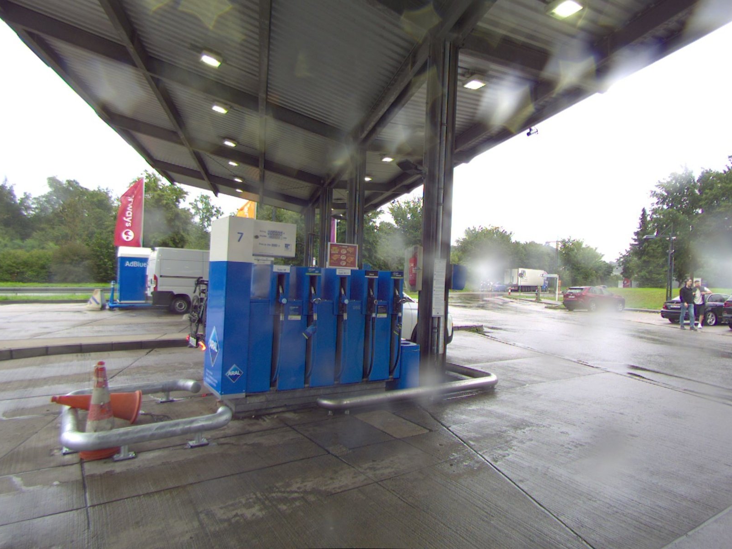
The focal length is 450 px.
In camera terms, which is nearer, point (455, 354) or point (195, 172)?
point (455, 354)

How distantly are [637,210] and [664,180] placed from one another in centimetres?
930

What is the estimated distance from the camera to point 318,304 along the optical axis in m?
5.13

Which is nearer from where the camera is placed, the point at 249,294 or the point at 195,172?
the point at 249,294

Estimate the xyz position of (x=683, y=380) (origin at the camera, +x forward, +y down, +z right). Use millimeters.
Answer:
(7004, 1571, 4870)

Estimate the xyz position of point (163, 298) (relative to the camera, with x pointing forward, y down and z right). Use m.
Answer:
(16.71, 0.88, -7.58)

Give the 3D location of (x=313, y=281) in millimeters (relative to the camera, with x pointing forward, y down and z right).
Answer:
(5009, 77, -592)

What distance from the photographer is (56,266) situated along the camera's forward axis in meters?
37.3

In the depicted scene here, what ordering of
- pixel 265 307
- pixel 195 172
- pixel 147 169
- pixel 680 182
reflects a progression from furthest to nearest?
pixel 680 182 > pixel 147 169 > pixel 195 172 > pixel 265 307

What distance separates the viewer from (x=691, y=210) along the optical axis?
5140cm

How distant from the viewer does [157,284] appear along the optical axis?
1661 cm

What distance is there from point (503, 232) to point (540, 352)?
72150 millimetres

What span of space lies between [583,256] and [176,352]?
8153 cm

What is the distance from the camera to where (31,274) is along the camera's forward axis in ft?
120

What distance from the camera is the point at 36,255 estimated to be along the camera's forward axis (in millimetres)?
37829

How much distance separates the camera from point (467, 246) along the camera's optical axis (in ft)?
253

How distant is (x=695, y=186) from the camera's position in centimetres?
4902

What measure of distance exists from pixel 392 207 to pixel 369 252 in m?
11.7

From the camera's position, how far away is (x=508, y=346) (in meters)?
9.86

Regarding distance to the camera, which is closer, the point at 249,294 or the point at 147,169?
the point at 249,294

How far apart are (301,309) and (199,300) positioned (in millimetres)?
1102

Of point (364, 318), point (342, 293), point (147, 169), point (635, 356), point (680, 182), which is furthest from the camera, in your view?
point (680, 182)

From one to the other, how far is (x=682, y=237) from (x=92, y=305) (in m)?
53.1
